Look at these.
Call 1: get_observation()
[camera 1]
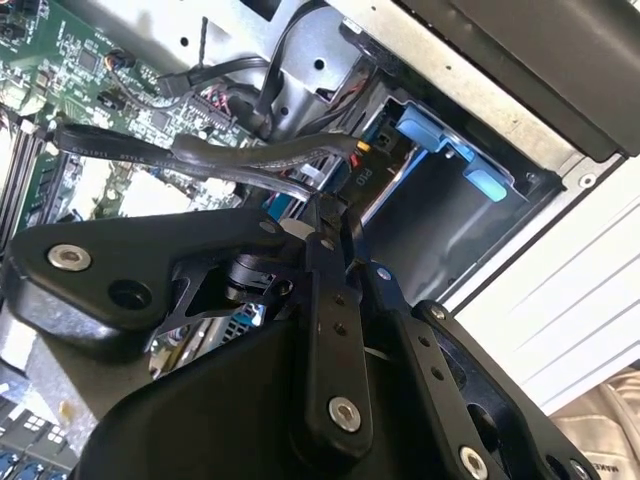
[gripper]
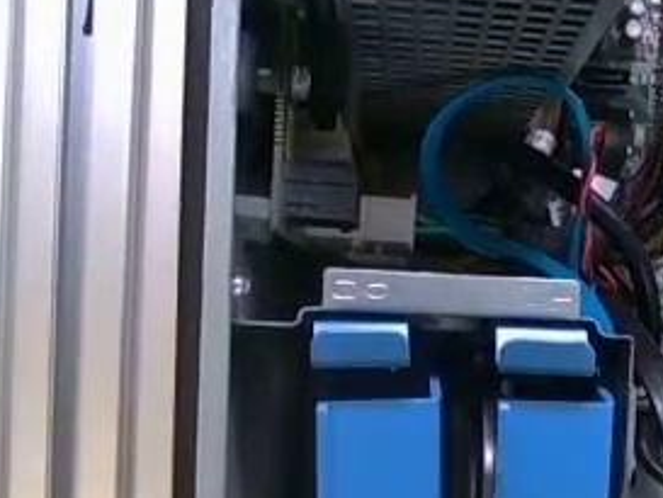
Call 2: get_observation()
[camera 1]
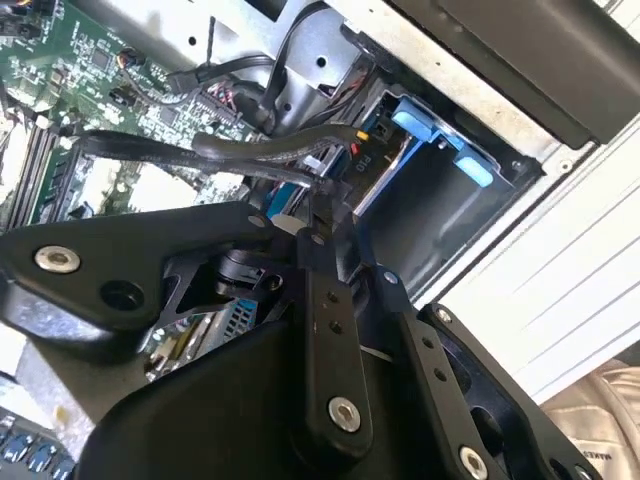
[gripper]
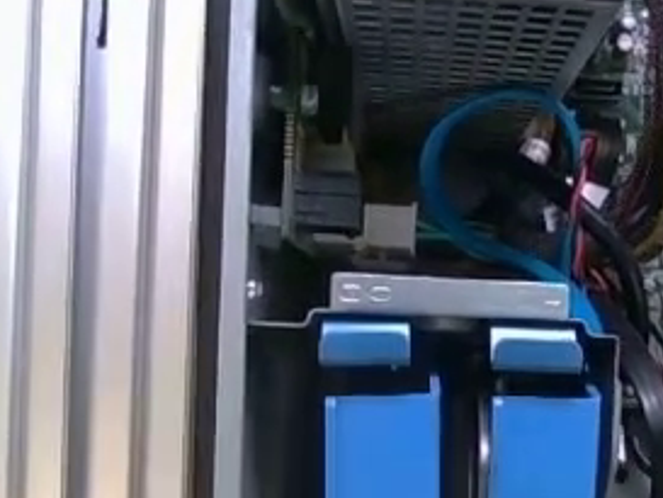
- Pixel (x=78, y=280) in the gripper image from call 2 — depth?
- 34.2 cm
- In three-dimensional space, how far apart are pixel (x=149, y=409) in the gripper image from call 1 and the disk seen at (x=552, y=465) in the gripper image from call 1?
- 19.1 cm
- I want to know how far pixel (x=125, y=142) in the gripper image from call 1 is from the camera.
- 33.3 cm
